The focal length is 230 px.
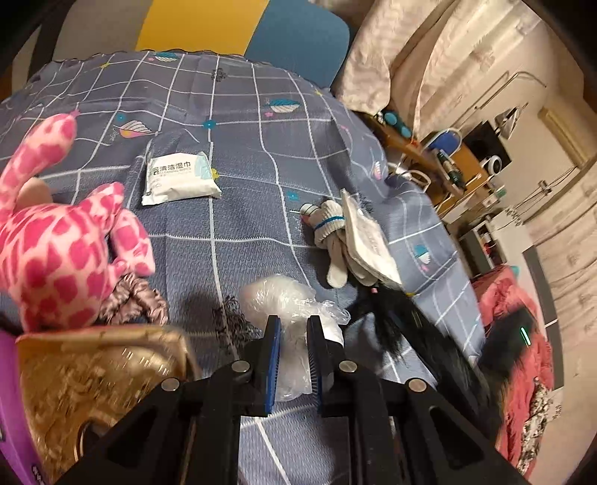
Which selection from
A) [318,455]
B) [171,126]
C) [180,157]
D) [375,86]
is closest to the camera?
[318,455]

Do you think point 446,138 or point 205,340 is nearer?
point 205,340

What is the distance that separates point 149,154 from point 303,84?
50.3 centimetres

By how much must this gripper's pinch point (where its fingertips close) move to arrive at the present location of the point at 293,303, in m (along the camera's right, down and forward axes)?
(0.000, -0.009, 0.006)

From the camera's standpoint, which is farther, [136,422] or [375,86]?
[375,86]

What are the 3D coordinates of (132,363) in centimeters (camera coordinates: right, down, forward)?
(-7.2, 4.6, 7.7)

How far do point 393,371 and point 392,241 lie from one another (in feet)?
0.756

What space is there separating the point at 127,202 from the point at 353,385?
0.269 meters

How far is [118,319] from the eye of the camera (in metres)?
0.145

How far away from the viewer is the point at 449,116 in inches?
48.55

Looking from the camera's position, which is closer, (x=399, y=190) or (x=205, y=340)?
(x=205, y=340)

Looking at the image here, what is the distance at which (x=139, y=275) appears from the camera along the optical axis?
170 mm

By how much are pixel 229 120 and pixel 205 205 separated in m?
0.263

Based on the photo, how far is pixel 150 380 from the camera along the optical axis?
78 mm

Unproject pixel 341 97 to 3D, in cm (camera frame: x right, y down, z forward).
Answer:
(20.4, -67.9, 76.4)

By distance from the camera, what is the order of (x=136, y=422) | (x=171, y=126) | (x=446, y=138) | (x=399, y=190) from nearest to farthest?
(x=136, y=422) → (x=171, y=126) → (x=399, y=190) → (x=446, y=138)

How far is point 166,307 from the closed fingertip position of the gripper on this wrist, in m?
0.129

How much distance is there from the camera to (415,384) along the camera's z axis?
0.061 metres

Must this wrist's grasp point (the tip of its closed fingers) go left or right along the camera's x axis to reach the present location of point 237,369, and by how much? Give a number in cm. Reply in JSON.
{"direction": "left", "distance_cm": 1.9}

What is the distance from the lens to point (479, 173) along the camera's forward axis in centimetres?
141.9

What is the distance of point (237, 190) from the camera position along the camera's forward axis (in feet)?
0.964

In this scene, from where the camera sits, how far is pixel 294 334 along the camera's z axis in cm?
12.3

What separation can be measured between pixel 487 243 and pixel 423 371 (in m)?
2.513

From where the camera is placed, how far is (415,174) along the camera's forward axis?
0.969 m

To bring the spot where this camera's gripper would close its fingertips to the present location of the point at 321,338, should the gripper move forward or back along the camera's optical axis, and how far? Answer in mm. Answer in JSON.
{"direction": "back", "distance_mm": 37}

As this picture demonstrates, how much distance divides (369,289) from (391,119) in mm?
928

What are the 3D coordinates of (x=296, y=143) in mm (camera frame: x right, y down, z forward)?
(7, -238, 421)
